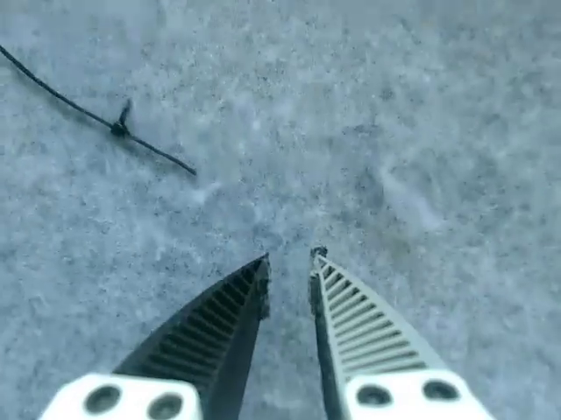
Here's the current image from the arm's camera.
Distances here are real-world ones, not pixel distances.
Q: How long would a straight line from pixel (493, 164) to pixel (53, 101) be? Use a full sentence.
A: The segment joining pixel (493, 164) and pixel (53, 101) has a length of 16.3 centimeters.
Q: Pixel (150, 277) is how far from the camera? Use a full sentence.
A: From the lens, pixel (150, 277) is about 14.1 centimeters away.
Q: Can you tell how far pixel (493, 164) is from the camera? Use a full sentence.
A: Pixel (493, 164) sits 13.1 centimeters from the camera.
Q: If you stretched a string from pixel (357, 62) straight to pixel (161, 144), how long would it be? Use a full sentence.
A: A string stretched from pixel (357, 62) to pixel (161, 144) would measure 7.7 centimeters.
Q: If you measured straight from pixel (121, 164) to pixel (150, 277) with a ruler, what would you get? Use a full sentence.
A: Measured in 3D, the distance from pixel (121, 164) to pixel (150, 277) is 4.3 centimeters.
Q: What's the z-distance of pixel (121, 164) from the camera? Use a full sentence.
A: From where the picture was taken, pixel (121, 164) is about 14.8 centimeters away.
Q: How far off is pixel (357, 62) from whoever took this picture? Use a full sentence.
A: Pixel (357, 62) appears at a camera distance of 14.1 centimeters.
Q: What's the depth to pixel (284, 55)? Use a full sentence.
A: The camera sees pixel (284, 55) at a depth of 14.5 centimeters.
